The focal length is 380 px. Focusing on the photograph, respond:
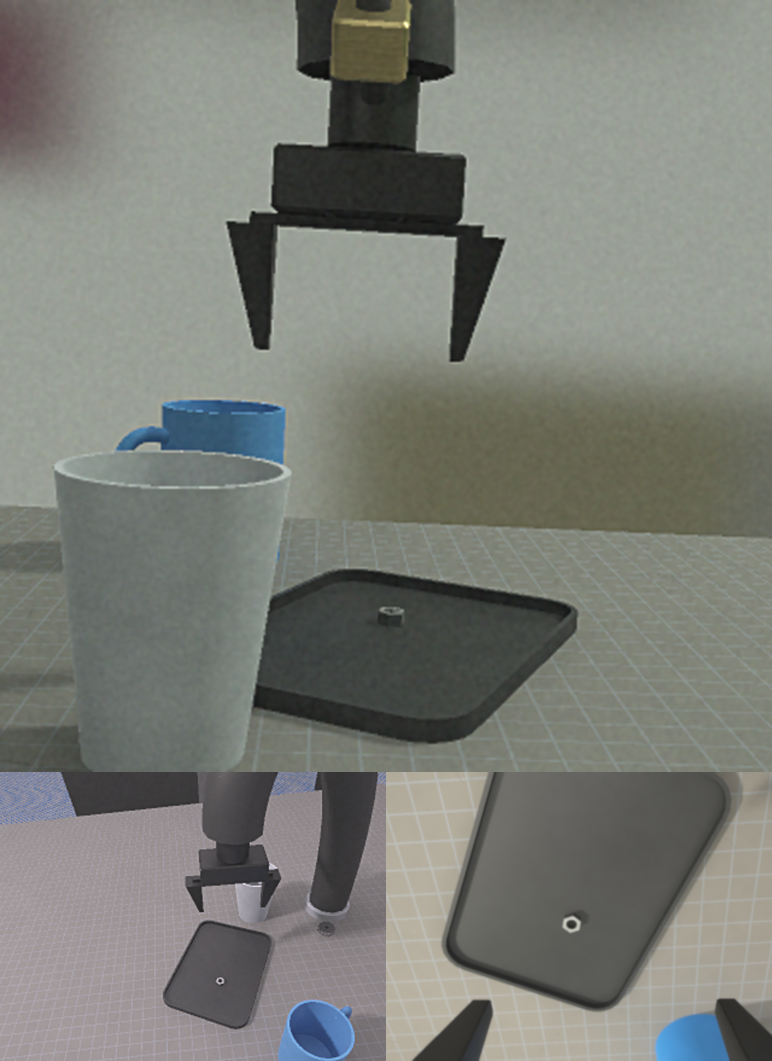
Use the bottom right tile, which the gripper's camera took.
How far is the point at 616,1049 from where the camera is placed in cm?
36.8

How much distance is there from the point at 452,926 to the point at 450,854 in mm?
59

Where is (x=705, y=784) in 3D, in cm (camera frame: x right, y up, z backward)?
(8.4, 8.8, -24.8)

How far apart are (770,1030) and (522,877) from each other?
270mm

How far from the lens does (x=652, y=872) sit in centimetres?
27.9

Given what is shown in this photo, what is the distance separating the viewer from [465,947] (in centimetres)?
31.7

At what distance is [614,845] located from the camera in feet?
0.889

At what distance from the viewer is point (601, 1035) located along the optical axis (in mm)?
361

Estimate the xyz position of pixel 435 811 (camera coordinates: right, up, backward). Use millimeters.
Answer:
(-98, 73, -270)

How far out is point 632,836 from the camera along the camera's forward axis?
0.267 metres

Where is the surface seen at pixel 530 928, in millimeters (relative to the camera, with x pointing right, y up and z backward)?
(-39, -9, -306)

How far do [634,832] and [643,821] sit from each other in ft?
0.033

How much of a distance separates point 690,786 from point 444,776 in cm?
16.3

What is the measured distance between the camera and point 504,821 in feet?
0.877

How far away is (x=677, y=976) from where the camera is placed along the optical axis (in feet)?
1.066

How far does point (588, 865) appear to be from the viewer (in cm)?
27.9
